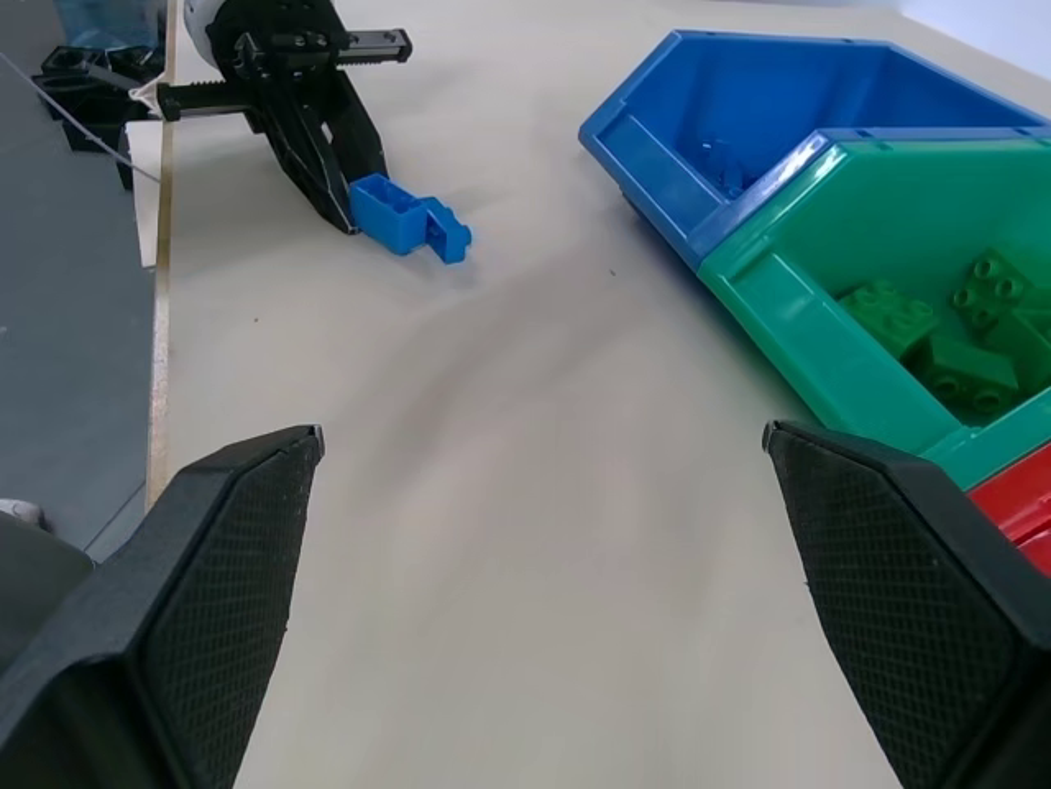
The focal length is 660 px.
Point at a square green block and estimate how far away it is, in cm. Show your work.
Pixel: (895, 319)
Opposite edges: (865, 285), (920, 339)
Size in the image = √((920 − 865)² + (339 − 285)²) = 77 px
Actual size ≈ 3.2 cm
Depth = focal length × actual size / size in the image = 660 × 3.2 / 77 = 27.4 cm
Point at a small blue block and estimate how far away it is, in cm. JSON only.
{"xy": [447, 234], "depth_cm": 26.9}
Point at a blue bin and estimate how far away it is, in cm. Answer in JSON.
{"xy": [720, 115], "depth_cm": 33.6}
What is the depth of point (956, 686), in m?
0.062
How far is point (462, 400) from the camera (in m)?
0.225
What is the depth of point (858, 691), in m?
0.078
